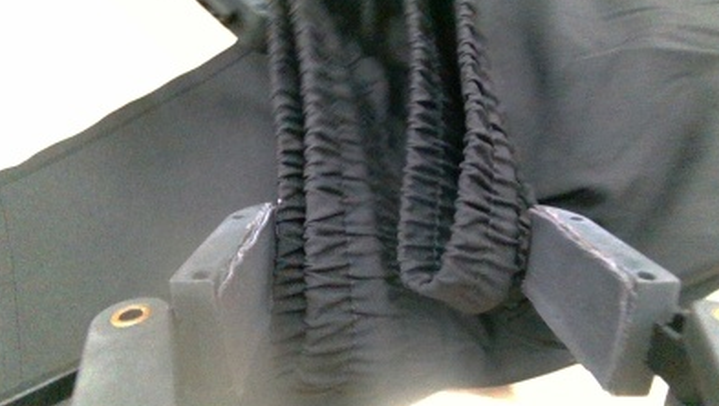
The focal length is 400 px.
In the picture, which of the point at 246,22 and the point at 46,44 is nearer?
the point at 246,22

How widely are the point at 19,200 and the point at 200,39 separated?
128 millimetres

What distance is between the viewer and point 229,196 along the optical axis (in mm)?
176

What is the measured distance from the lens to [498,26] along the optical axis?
0.590 feet

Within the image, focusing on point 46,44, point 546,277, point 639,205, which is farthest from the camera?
point 46,44

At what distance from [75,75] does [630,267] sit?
29.1cm

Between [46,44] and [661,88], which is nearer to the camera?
[661,88]

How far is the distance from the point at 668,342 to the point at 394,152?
9.8cm

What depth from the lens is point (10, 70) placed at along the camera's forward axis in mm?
254

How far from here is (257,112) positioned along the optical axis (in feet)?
0.635

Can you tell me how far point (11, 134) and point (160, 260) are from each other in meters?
0.135

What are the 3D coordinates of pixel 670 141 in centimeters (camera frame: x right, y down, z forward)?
(10.9, -2.2, 13.6)

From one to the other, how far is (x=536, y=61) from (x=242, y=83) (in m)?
0.141

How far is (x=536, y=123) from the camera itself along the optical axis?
0.534 ft

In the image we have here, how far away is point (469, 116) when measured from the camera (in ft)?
0.348

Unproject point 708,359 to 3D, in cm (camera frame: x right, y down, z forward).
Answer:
(5.0, 2.3, 5.6)

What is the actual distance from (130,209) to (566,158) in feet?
0.606

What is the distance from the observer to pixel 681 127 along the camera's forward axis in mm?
138

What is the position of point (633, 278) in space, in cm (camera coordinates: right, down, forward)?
(4.7, 1.3, 6.7)

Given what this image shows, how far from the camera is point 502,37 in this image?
0.584 ft

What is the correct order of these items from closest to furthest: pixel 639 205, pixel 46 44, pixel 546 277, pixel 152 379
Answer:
pixel 152 379 → pixel 546 277 → pixel 639 205 → pixel 46 44

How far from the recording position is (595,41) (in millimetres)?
169

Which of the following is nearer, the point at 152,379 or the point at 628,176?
the point at 152,379
